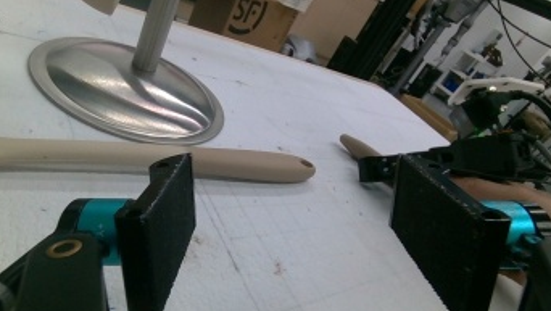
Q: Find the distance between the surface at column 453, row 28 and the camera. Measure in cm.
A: 363.1 cm
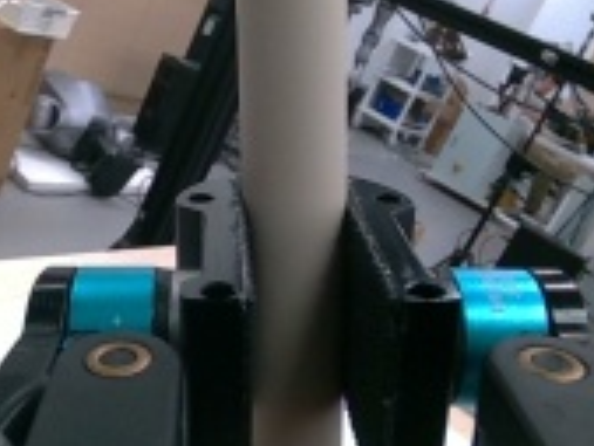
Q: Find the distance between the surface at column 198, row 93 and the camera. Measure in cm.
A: 158.5 cm
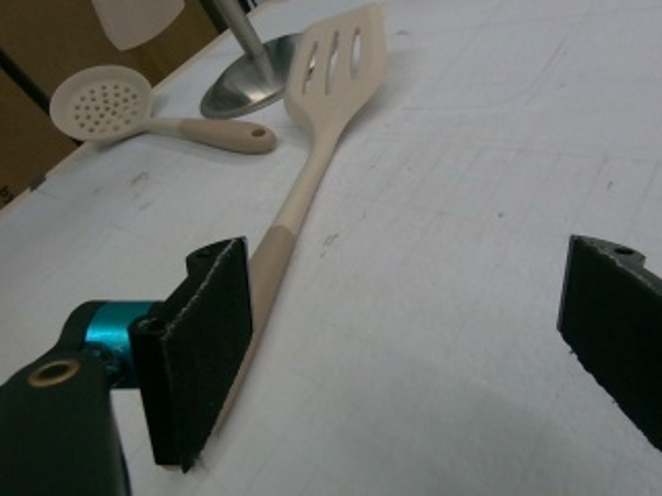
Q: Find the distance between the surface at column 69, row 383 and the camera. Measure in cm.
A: 6.3 cm
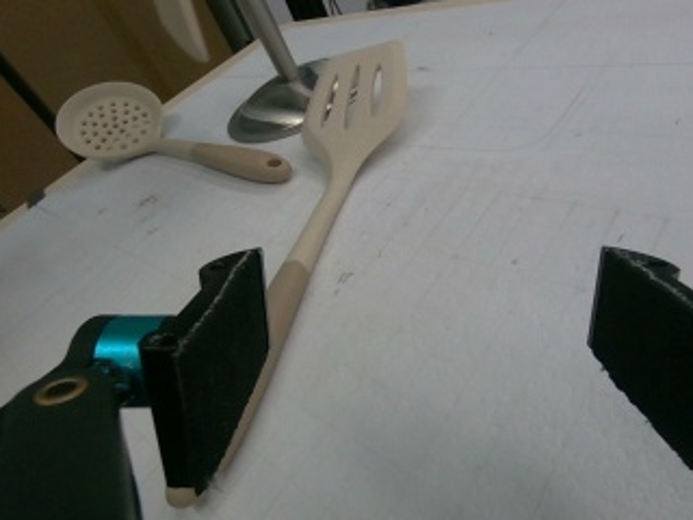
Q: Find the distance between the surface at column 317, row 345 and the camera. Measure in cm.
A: 21.5 cm
